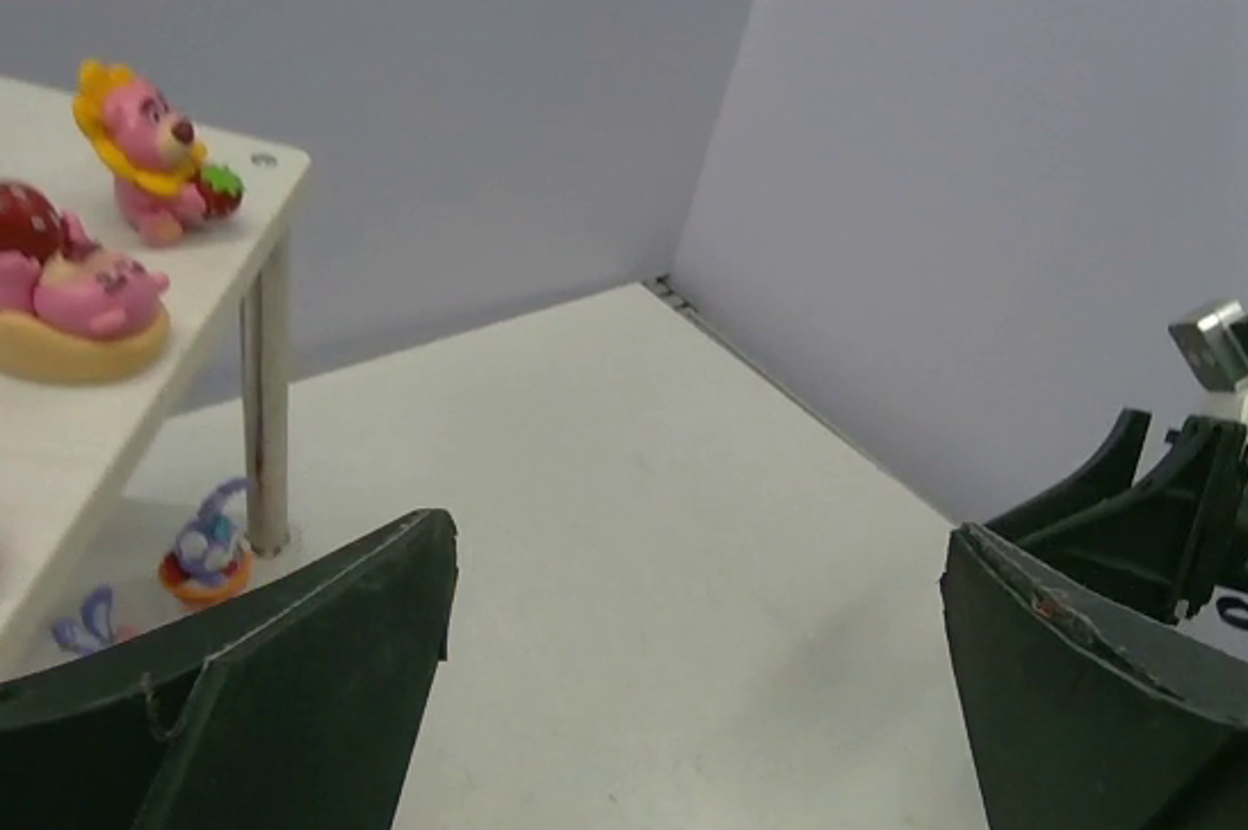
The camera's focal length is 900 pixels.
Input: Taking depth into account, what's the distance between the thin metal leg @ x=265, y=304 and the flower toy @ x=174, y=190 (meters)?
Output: 0.137 meters
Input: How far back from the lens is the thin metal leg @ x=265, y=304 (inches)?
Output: 19.0 inches
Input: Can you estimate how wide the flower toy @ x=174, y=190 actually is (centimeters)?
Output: 3.5 centimeters
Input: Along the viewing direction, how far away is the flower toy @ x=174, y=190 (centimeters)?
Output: 35.0 centimeters
